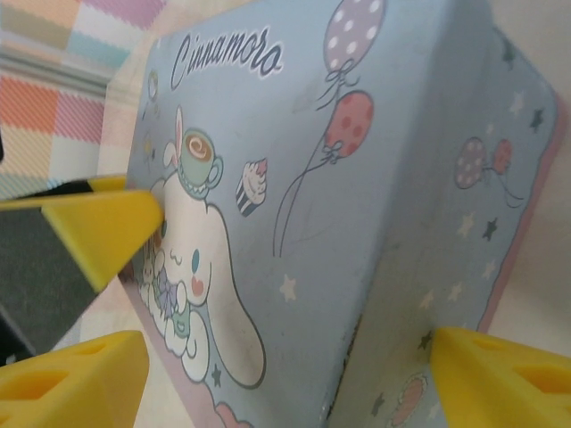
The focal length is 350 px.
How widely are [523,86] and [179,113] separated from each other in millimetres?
114

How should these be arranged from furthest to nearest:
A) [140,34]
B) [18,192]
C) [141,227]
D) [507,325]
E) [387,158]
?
1. [18,192]
2. [140,34]
3. [141,227]
4. [507,325]
5. [387,158]

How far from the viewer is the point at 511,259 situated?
107 millimetres

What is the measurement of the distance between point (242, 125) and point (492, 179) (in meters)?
0.069

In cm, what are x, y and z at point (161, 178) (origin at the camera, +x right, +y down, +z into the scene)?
(-5.0, -1.5, 14.6)

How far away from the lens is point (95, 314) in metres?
0.566

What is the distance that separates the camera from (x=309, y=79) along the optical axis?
0.081 metres

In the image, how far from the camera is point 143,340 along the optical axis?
0.306ft

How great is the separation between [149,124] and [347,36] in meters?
0.119

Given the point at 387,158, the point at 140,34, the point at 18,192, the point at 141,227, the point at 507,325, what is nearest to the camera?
the point at 387,158

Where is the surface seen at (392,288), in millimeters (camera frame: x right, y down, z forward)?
(23, 15, 73)

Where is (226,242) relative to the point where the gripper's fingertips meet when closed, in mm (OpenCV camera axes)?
(-18, -27, 12)

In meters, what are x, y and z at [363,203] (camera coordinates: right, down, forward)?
(0.016, -0.002, 0.068)

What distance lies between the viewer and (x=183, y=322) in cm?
12.4

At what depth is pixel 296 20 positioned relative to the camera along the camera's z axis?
0.284ft

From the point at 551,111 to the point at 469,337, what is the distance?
6.8cm

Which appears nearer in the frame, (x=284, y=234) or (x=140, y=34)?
(x=284, y=234)

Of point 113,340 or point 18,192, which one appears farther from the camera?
point 18,192

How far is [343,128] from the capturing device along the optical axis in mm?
72

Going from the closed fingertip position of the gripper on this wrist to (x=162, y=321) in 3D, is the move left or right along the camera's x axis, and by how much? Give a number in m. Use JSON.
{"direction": "left", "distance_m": 0.048}

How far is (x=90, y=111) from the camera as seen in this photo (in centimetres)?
73.4

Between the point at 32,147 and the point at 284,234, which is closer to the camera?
the point at 284,234

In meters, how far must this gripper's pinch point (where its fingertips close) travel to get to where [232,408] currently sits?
0.025

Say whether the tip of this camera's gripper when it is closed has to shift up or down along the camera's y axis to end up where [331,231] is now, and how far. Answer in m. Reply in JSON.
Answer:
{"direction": "up", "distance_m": 0.032}

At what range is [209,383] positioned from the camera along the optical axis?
0.108 m

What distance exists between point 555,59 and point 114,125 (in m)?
0.615

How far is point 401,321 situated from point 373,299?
0.050ft
